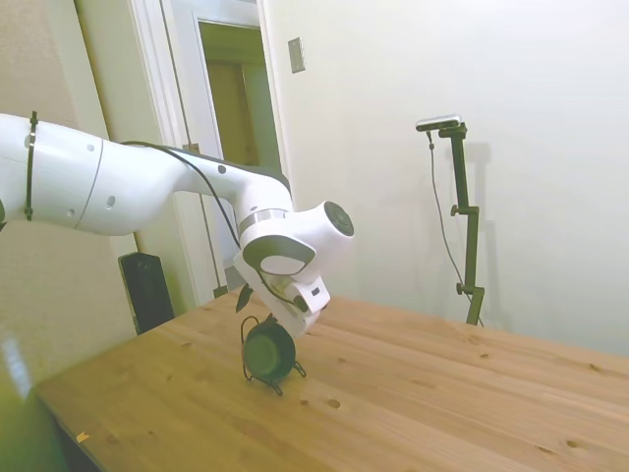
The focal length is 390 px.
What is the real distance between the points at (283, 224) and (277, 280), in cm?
14.1
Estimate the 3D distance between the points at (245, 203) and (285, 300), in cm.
21.2
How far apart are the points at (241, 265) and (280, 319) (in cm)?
12.8
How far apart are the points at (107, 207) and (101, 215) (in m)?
0.011
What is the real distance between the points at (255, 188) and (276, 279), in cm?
16.6
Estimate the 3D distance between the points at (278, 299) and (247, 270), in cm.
8.4
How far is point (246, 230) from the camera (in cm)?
57.3
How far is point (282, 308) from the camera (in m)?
0.723
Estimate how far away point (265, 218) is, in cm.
57.0
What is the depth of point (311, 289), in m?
0.686
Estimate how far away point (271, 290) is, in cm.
72.6
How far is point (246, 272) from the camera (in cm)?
75.0
